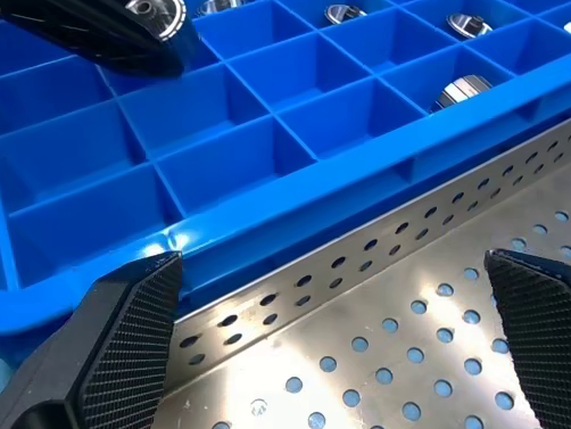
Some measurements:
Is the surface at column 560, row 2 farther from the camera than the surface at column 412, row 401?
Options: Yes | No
Yes
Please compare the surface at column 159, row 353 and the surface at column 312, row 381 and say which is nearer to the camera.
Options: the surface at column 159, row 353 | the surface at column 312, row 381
the surface at column 159, row 353
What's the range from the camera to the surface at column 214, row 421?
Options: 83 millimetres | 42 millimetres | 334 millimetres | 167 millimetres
167 millimetres
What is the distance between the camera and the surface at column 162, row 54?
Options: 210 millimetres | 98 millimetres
210 millimetres
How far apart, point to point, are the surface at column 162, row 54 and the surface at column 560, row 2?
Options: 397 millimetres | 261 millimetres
261 millimetres
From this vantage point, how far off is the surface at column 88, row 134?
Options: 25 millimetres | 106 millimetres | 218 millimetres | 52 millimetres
218 millimetres
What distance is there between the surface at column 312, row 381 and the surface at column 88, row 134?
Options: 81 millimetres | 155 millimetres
155 millimetres
